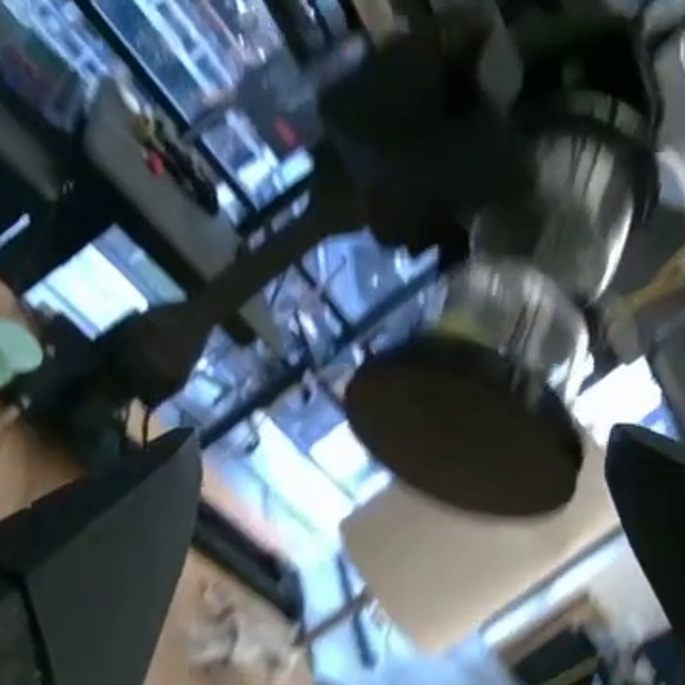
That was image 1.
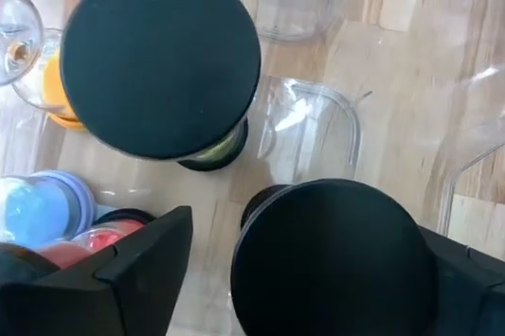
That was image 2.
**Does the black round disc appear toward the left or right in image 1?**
Right.

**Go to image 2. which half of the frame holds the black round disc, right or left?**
Right.

